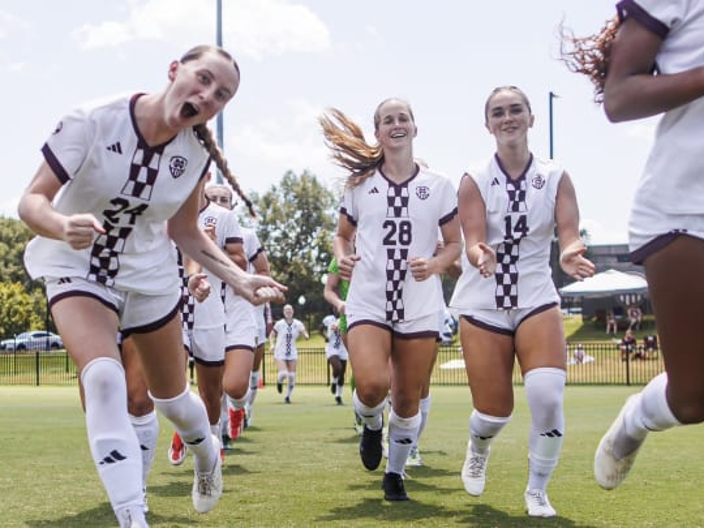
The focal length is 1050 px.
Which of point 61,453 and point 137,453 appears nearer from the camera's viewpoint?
point 137,453

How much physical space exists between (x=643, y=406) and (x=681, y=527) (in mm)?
1540

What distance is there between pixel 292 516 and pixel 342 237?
7.52ft

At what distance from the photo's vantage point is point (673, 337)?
13.9 feet

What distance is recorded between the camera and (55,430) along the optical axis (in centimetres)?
1448

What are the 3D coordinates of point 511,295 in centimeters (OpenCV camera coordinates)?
(101, 20, 669)

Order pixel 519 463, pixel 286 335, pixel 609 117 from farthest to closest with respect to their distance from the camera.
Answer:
1. pixel 286 335
2. pixel 519 463
3. pixel 609 117

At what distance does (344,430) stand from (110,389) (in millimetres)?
10128

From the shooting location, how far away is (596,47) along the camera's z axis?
181 inches

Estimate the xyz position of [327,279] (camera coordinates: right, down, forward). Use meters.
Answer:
(-0.21, 0.14, 9.06)

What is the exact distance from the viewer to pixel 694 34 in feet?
13.6

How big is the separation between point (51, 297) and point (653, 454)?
286 inches

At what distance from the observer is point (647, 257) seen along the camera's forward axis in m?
4.23

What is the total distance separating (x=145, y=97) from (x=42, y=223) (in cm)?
99

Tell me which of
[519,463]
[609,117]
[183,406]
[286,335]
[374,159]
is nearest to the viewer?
[609,117]

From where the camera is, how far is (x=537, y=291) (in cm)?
669

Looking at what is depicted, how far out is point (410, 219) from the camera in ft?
24.8

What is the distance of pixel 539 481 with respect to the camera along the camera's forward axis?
6674mm

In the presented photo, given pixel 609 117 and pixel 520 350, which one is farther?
pixel 520 350

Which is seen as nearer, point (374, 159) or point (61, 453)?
point (374, 159)

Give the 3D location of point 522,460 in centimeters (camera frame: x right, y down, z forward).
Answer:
(164, 190, 1018)

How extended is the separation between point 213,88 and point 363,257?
9.82 feet

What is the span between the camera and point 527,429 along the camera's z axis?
47.5ft
